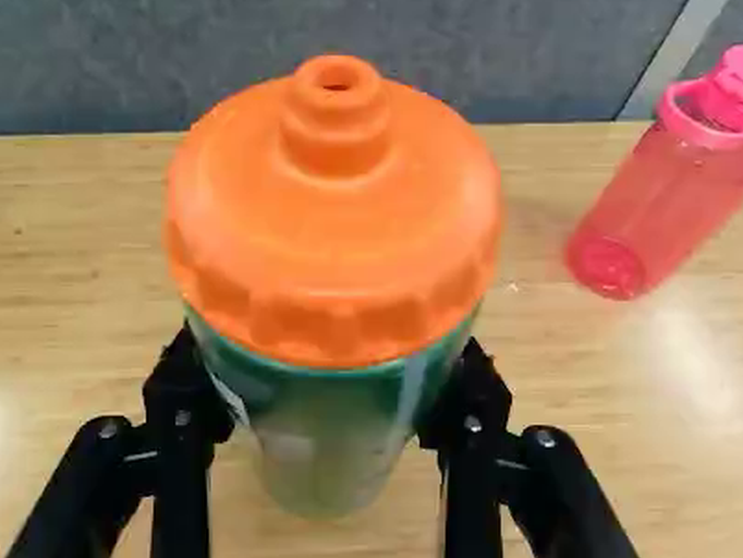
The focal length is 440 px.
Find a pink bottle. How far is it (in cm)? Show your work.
Position in the image: (705, 157)
Edges: (642, 138), (740, 204)
Apparent size = sqrt((740 - 642)^2 + (204 - 138)^2) = 118 px
True size ≈ 6.4 cm
Depth = focal length * true size / apparent size = 440 * 6.4 / 118 = 23.9 cm
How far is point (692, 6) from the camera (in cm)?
39.7
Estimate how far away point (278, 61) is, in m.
0.412
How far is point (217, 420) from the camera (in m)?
0.130
